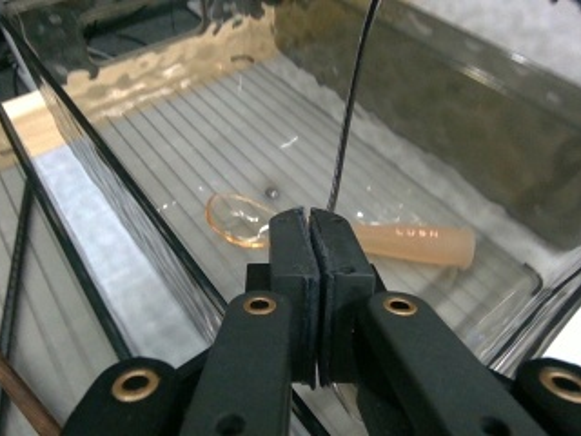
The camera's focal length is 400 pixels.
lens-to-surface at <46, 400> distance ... 15.2 centimeters.
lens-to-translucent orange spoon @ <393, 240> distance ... 19.5 centimeters.
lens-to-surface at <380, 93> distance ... 23.0 centimeters.
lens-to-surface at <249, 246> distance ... 20.2 centimeters.
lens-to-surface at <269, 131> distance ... 25.6 centimeters.
